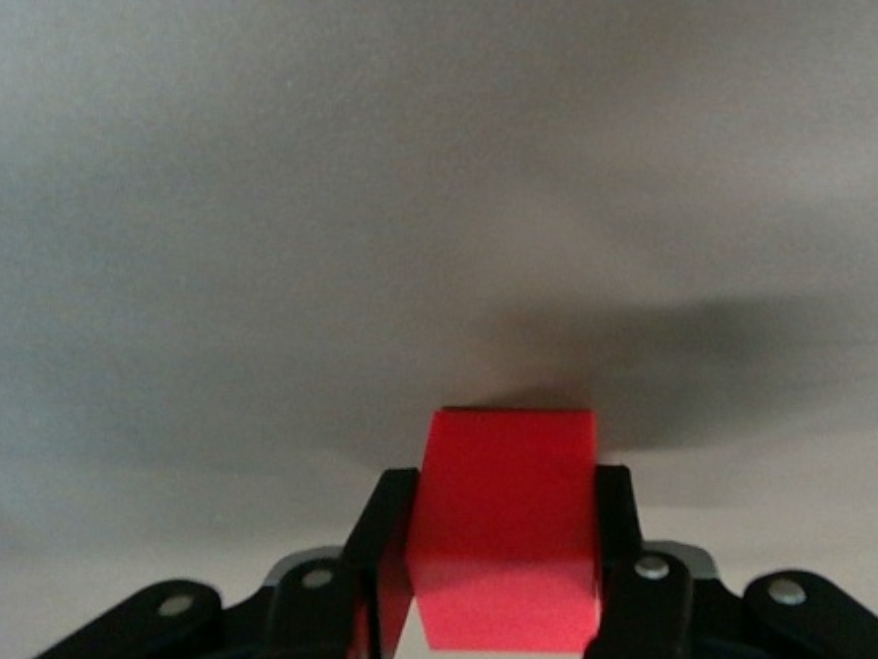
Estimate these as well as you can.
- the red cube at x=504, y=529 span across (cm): 3.4
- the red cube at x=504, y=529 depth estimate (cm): 13.8
